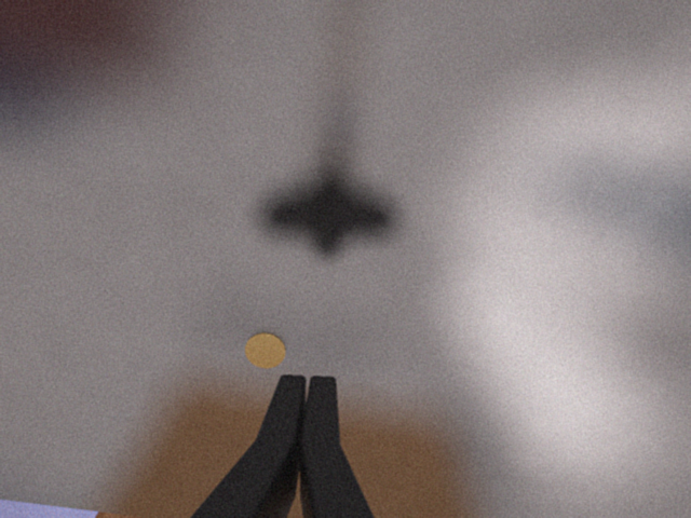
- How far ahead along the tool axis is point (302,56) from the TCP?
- 8 cm
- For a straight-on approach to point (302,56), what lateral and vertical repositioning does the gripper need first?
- left by 1 cm and up by 12 cm
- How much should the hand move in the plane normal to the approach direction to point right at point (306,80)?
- left by 1 cm and up by 11 cm
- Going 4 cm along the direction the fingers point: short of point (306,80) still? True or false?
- true
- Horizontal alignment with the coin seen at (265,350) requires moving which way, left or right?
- left
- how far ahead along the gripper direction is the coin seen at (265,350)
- 8 cm
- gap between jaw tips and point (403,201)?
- 11 cm
